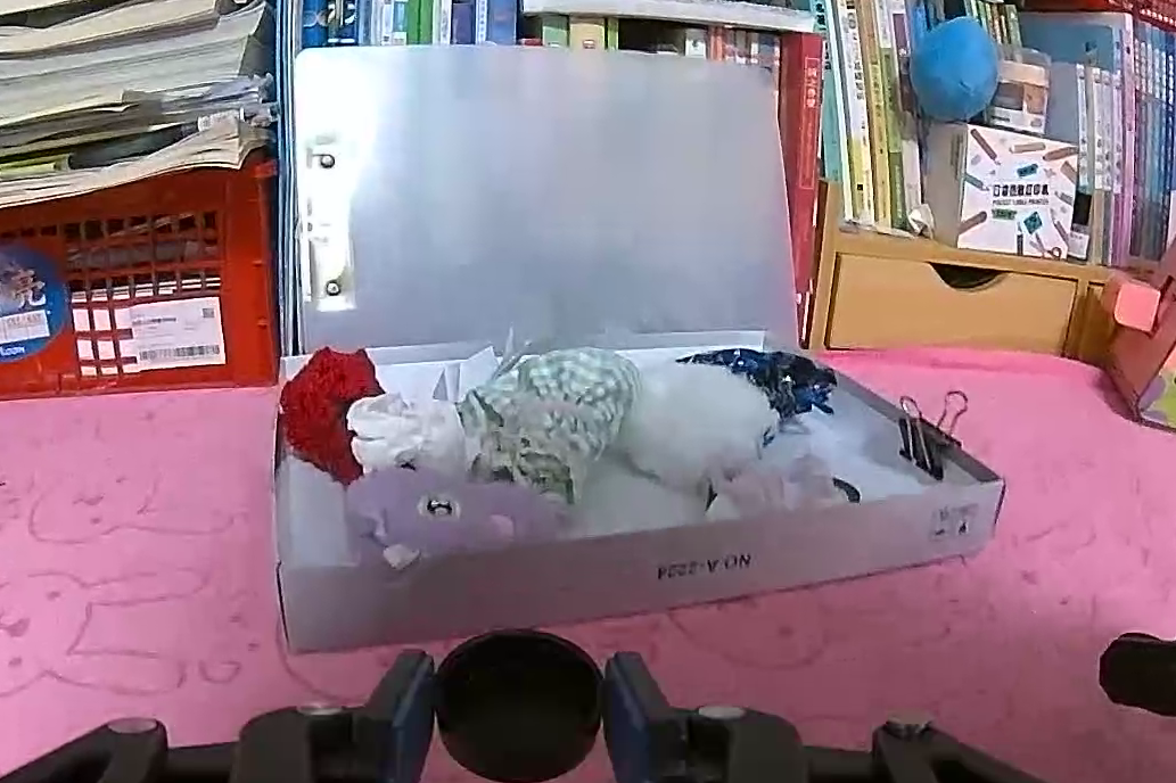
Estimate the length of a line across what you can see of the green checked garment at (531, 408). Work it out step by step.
True size ≈ 7.1 cm
Edge pixels: (471, 391), (618, 435)
Apparent size = √((618 − 471)² + (435 − 391)²) = 153 px
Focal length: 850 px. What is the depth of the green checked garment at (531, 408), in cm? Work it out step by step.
Distance = focal length × true size / apparent size = 850 × 7.1 / 153 = 39.4 cm
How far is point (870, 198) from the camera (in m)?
0.607
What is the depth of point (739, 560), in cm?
30.0
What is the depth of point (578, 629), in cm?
29.1
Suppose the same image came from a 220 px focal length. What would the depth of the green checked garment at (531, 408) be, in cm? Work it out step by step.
Distance = focal length × true size / apparent size = 220 × 7.1 / 153 = 10.2 cm
